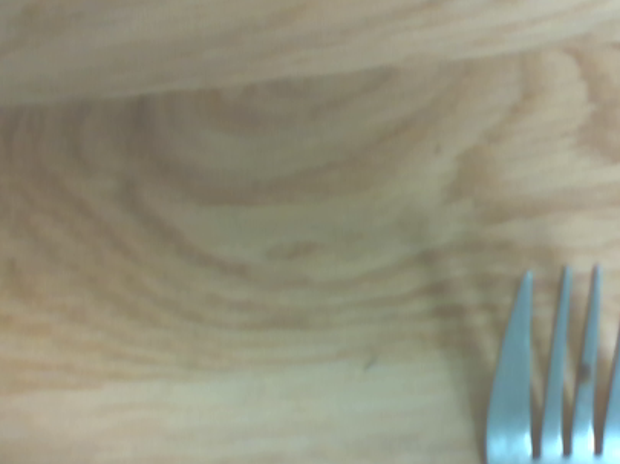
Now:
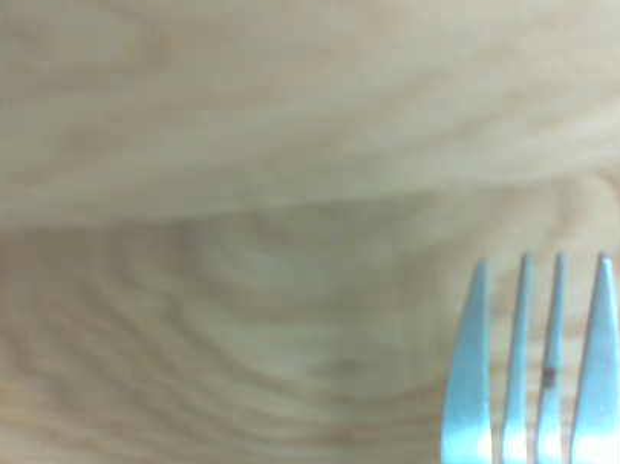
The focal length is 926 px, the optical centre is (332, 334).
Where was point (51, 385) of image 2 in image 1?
[3, 268]
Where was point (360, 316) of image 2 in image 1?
[316, 197]
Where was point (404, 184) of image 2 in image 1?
[361, 60]
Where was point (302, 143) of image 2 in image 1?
[255, 18]
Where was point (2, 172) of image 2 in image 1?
out of view
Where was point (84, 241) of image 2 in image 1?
[35, 121]
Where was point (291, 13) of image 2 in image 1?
out of view
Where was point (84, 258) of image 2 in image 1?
[35, 138]
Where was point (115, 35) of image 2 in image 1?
out of view
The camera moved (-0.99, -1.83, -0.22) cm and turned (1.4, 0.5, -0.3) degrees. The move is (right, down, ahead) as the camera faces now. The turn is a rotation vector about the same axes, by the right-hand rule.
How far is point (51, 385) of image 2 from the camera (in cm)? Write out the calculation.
Same point in image 1: (3, 268)
Lens distortion: small
Corrected for the turn = (3, 268) rotated by (-1.4, -0.5, 0.3) degrees = (-5, 289)
Disparity in y = 289 − 385 = -96 px
Pixels from centre = 289 − 334 = -45 px
Depth = (focal length × move down − pixels from centre × move ahead) / disparity = (926 × (-1.83) − (-45) × (-0.22)) / (-96) = (-1694.58 − 9.9) / (-96) = -1704.48 / (-96) = 17.8 cm
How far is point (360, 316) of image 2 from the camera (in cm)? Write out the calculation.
Same point in image 1: (316, 197)
Lens distortion: small
Corrected for the turn = (316, 197) rotated by (-1.4, -0.5, 0.3) degrees = (309, 220)
Disparity in y = 220 − 316 = -96 px
Pixels from centre = 220 − 334 = -114 px
Depth = (focal length × move down − pixels from centre × move ahead) / disparity = (926 × (-1.83) − (-114) × (-0.22)) / (-96) = (-1694.58 − 25.08) / (-96) = -1719.66 / (-96) = 17.9 cm
